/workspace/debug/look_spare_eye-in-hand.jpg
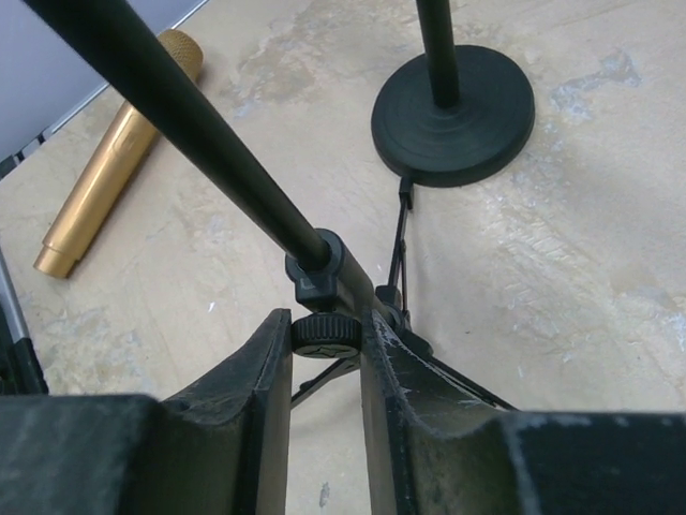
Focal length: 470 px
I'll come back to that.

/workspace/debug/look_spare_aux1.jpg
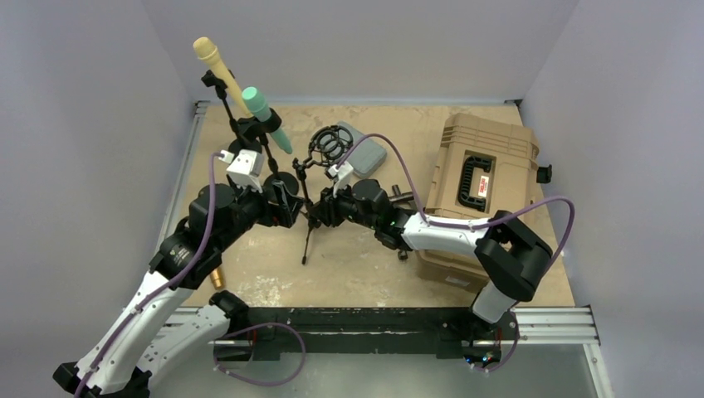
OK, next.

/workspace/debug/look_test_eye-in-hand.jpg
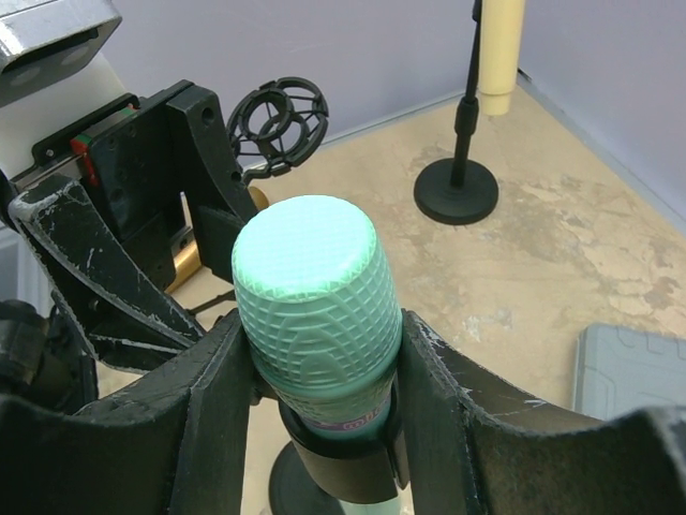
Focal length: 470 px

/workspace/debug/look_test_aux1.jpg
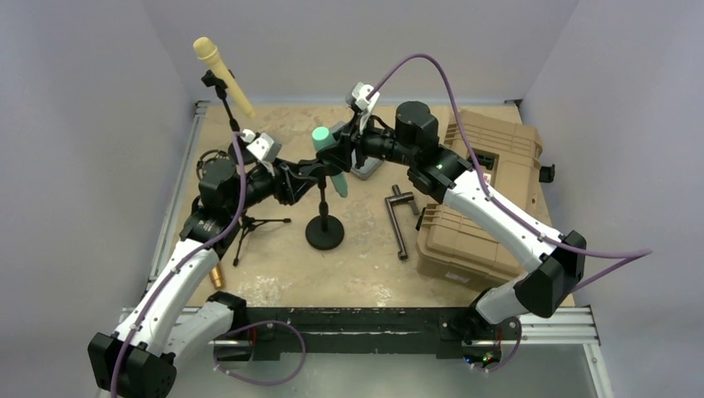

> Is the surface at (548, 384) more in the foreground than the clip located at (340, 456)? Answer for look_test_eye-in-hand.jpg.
no
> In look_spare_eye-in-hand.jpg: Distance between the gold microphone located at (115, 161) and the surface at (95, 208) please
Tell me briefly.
Looks like 4.2cm.
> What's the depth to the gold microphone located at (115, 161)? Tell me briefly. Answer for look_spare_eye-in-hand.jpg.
38.0cm.
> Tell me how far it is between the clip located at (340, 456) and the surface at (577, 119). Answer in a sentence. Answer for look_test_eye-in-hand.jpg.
My estimate is 69.0cm.
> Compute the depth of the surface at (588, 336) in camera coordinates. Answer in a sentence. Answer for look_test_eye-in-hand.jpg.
I'd estimate 45.5cm.
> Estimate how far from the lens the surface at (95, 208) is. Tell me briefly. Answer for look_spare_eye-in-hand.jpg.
Maybe 37.7cm.
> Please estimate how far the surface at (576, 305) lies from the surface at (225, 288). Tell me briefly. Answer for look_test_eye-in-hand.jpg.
40.9cm or so.
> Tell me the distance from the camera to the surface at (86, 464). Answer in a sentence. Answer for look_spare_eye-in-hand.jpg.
It's about 3.1cm away.
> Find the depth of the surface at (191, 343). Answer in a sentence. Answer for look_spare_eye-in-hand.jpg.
It's about 32.4cm away.
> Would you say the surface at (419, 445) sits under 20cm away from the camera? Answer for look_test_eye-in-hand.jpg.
yes
